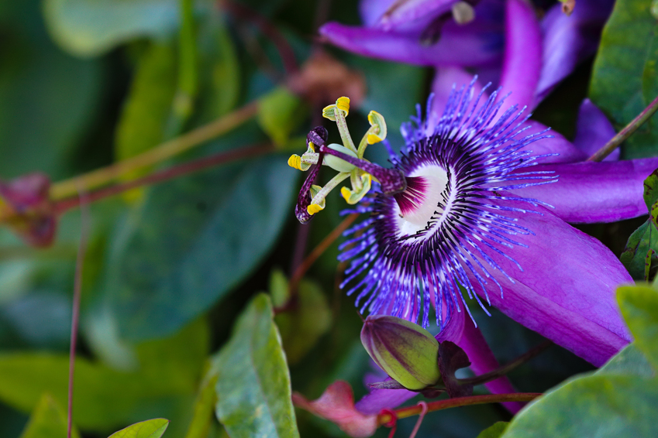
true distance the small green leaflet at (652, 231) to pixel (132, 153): 16.8 centimetres
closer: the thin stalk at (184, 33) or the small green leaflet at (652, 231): the small green leaflet
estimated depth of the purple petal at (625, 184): 16.0 centimetres
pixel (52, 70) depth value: 32.3 centimetres
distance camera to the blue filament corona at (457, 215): 17.6 centimetres
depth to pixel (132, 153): 27.2 centimetres
